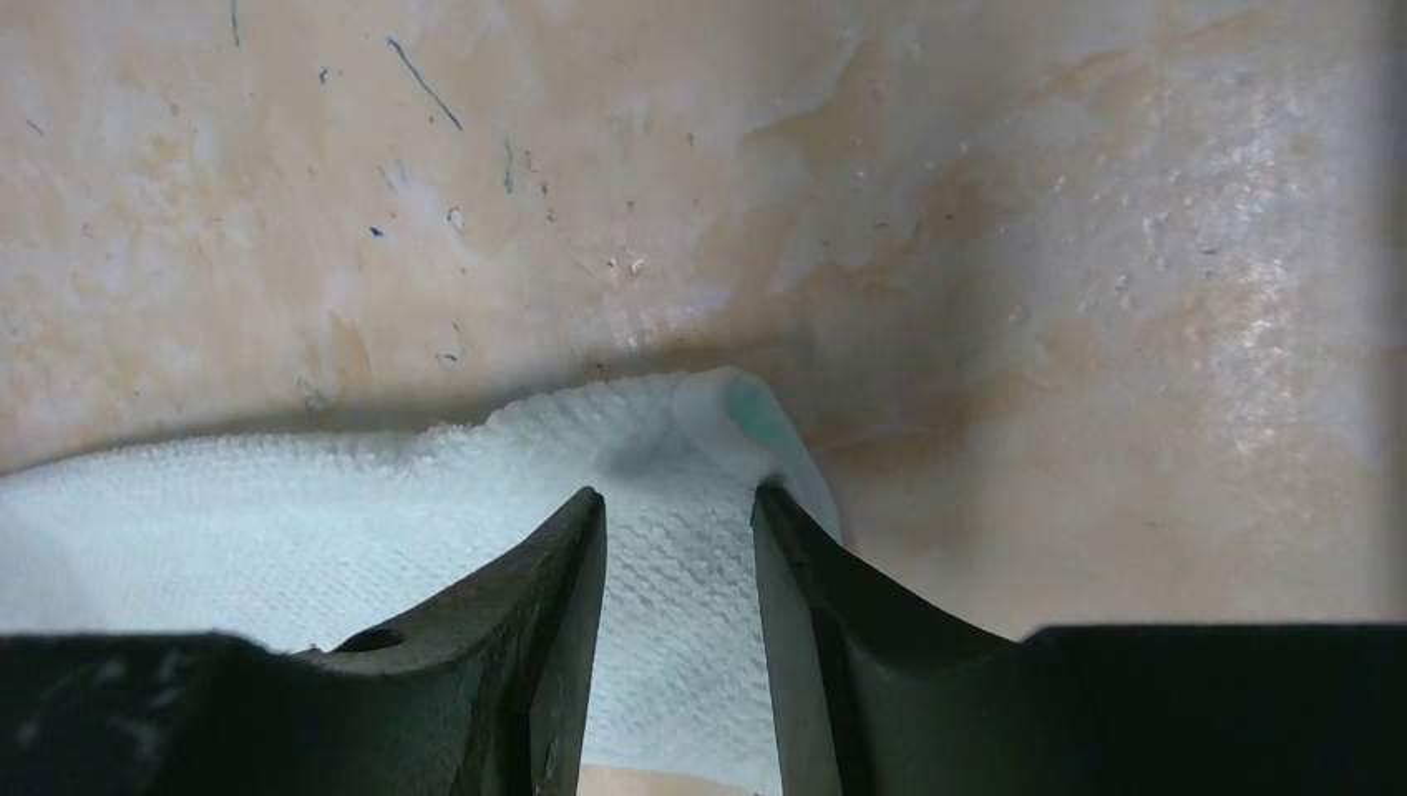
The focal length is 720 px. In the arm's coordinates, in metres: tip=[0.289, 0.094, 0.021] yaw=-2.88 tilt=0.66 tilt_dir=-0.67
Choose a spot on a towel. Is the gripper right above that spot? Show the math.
Towel: pixel (266, 538)
Where the gripper would land: (695, 490)
Gap right in the image ≈ -0.155 m
Gap up in the image ≈ -0.052 m
Image right, in the arm's axes = (cos(yaw), sin(yaw)) = (cos(-2.88), sin(-2.88)) = (-0.966, -0.259)
Image up, in the arm's axes = (-sin(yaw), cos(yaw)) = (0.259, -0.966)
Move = gap right × image right + gap up × image up = -0.155 × (-0.966, -0.259) + (-0.052) × (0.259, -0.966) = (0.136, 0.090) m
Goal = tip + move = (0.289, 0.094) + (0.136, 0.090) = (0.425, 0.184) m
Length of the move = √(0.136² + 0.090²) = 0.163 m
Lined up (within 0.02 m)? 0.163 ≥ 0.02, so no
